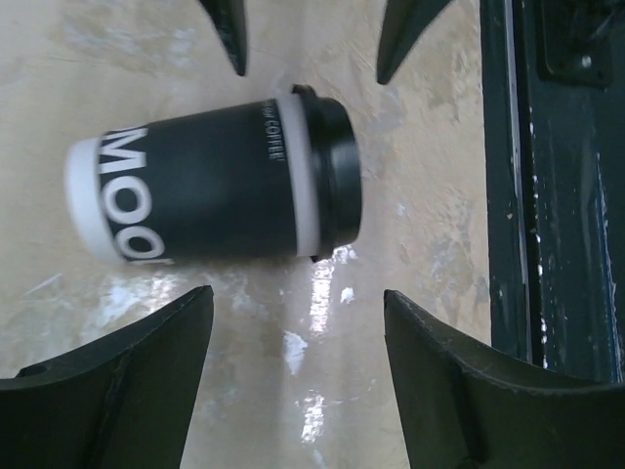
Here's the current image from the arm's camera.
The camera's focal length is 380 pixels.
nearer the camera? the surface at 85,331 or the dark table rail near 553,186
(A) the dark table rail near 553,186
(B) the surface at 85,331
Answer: B
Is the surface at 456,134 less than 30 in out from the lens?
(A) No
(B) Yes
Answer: B
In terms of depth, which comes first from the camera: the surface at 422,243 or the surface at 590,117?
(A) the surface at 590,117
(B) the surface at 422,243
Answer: B
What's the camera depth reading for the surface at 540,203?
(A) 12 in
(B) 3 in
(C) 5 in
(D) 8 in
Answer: A
